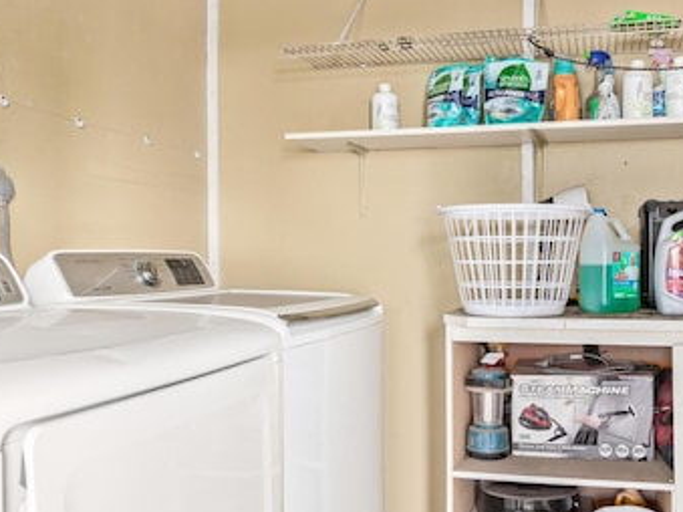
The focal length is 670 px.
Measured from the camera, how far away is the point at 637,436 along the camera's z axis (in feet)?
6.23

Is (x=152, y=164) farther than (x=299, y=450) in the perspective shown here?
Yes

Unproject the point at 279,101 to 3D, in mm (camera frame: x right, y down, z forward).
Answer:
(-227, -598, 2651)

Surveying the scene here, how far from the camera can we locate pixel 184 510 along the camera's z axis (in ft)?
3.63

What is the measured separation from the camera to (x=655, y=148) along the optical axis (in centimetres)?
211

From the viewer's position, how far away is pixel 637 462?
6.12 ft

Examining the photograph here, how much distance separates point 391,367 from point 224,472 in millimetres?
1311

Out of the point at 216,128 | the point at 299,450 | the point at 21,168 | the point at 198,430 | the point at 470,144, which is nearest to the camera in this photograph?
the point at 198,430

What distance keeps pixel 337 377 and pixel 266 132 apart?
4.22ft

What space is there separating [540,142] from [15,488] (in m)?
1.88

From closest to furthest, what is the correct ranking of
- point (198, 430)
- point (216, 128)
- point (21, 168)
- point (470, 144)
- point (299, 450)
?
1. point (198, 430)
2. point (299, 450)
3. point (21, 168)
4. point (470, 144)
5. point (216, 128)

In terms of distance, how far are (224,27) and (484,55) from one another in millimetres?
1048

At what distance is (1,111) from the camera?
1887 millimetres

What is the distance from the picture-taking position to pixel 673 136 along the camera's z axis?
2062 millimetres

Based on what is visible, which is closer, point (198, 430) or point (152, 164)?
point (198, 430)

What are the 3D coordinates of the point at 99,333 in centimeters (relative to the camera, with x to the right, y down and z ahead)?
(-38, 12, 115)

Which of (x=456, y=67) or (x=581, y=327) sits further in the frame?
(x=456, y=67)

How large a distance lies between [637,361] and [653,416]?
0.23 meters

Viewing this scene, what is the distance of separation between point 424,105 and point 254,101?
68cm

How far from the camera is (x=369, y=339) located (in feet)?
6.23

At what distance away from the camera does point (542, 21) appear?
2.26 meters

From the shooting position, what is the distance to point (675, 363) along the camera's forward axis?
5.39 feet

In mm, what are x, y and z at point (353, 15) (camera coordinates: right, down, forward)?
(55, -902, 2513)
